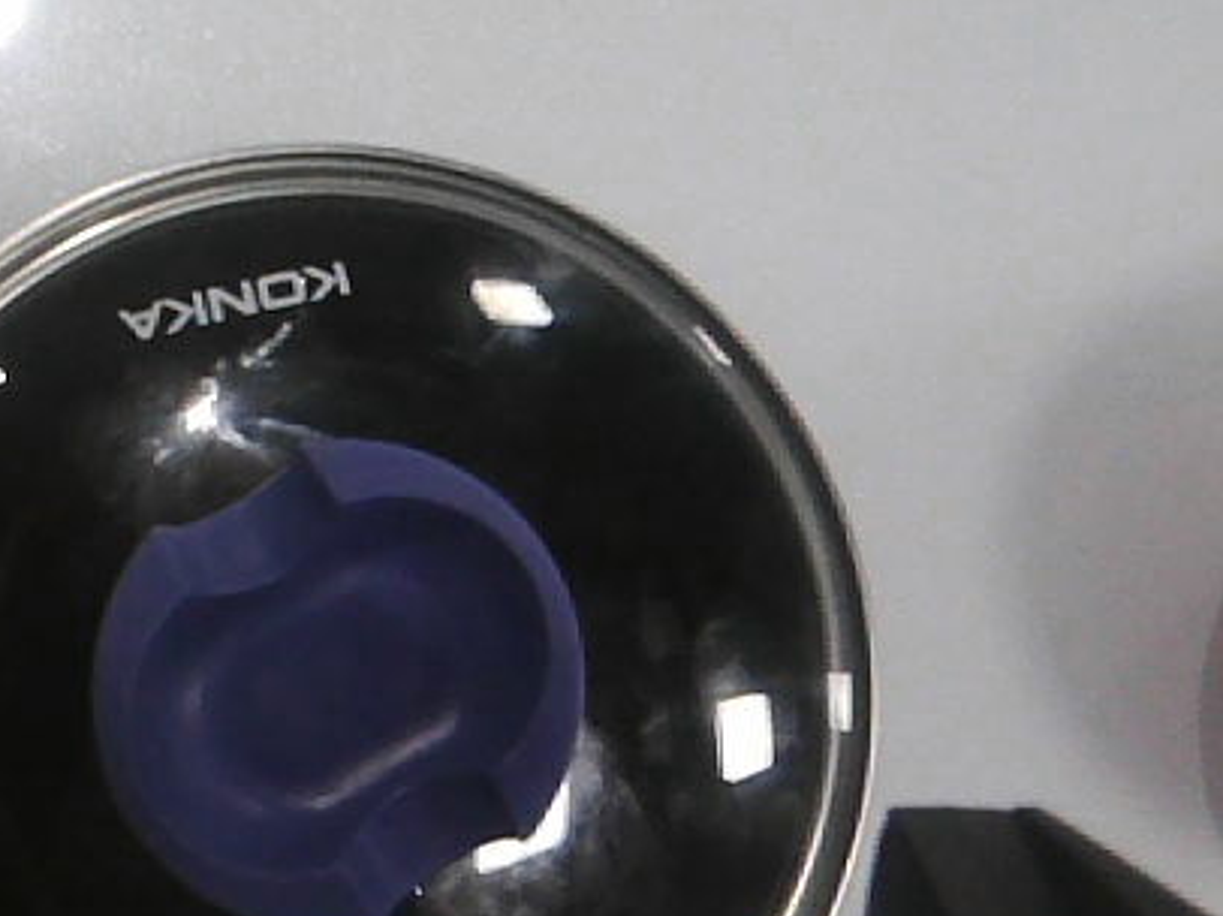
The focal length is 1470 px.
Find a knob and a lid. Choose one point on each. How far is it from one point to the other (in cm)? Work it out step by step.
Knob: pixel (338, 679), depth ≈ 18.7 cm
Lid: pixel (649, 495), depth ≈ 23.5 cm
Offset in the image plane ≈ 5.3 cm
Depth offset = 23.5 - 18.7 = 4.8 cm
Distance = √(offset in the image plane² + depth offset²) = √(5.3² + 4.8²) = 7.2 cm
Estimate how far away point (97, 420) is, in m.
0.225
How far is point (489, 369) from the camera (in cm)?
23.3
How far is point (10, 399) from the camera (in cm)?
22.8
